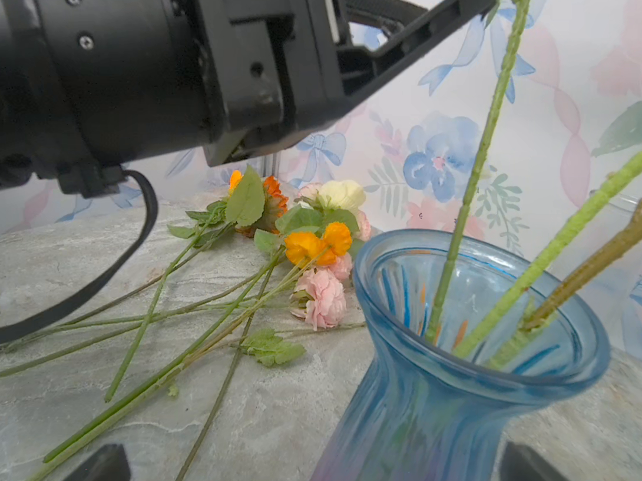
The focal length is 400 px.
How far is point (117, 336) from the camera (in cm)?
41.8
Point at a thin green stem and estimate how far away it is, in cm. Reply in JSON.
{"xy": [189, 251], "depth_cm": 58.1}
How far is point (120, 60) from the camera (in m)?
0.10
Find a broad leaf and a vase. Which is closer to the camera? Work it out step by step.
Broad leaf: at (248, 198), depth ≈ 61.0 cm
Vase: at (457, 401), depth ≈ 13.9 cm
Depths: 13.9 < 61.0
Closer: vase
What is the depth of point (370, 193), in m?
0.78
